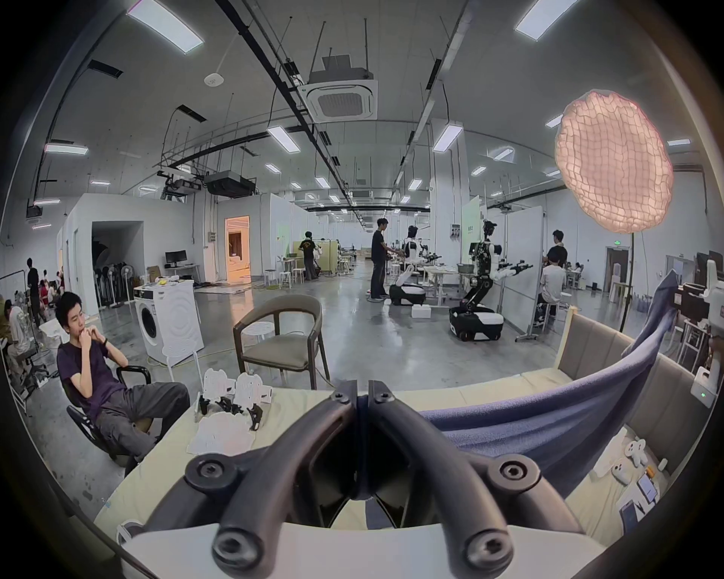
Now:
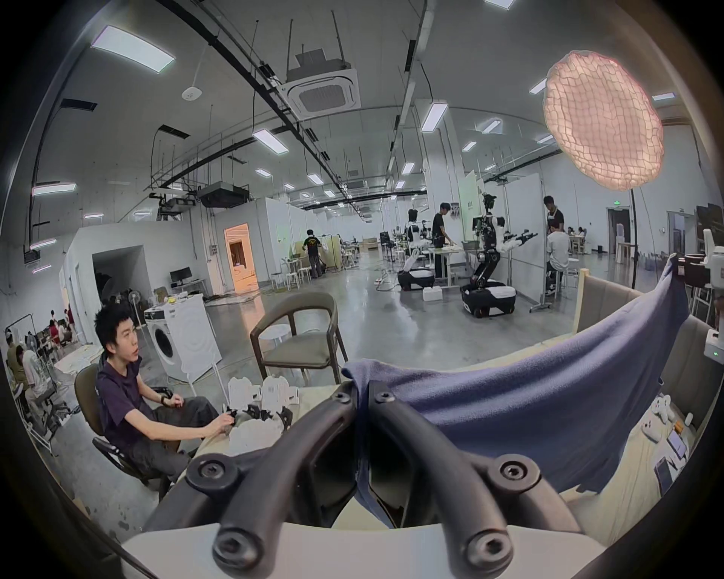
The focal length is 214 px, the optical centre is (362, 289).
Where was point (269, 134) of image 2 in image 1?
[283, 131]
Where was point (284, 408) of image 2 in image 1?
[255, 405]
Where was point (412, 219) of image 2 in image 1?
[411, 236]
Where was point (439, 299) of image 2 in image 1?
[426, 317]
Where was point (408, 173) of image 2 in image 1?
[414, 189]
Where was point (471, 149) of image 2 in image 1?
[480, 174]
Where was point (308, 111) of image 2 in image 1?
[324, 115]
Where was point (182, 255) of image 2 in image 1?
[180, 237]
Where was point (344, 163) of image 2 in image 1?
[353, 171]
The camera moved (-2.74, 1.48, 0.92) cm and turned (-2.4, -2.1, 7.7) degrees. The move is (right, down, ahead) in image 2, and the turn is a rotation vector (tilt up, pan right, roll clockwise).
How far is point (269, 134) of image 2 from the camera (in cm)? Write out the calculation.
Match in image 1: (283, 131)
Lens distortion: too large to triangulate
Depth ≈ 308.4 cm
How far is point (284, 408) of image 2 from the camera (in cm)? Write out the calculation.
Match in image 1: (255, 405)
Lens distortion: too large to triangulate
Depth ≈ 73.5 cm
